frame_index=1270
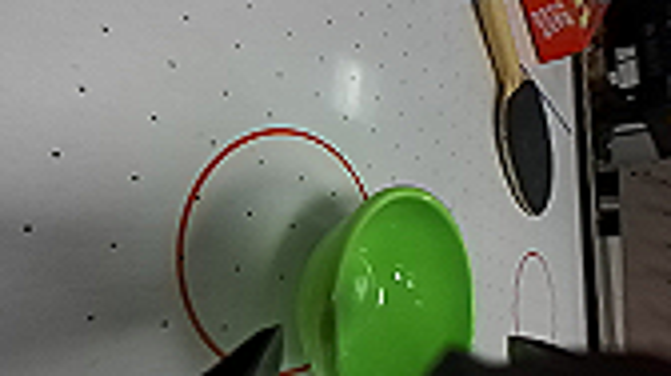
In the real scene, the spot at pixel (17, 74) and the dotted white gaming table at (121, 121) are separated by three centimetres, point to point.
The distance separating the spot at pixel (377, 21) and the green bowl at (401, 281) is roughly eighteen centimetres.
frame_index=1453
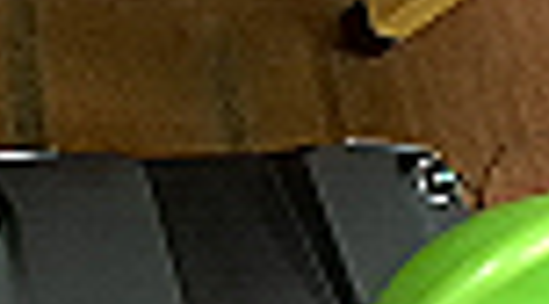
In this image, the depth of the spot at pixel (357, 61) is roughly one hundred twenty-seven centimetres.
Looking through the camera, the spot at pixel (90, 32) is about ninety-two centimetres away.
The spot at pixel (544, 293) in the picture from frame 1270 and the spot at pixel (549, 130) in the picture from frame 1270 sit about twenty-one centimetres from each other.
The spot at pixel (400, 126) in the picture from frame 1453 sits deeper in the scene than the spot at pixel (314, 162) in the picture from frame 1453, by fifty-nine centimetres.
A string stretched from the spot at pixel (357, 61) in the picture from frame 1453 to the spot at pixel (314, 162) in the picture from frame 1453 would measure sixty-two centimetres.
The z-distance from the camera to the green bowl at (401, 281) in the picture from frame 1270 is twenty-one centimetres.
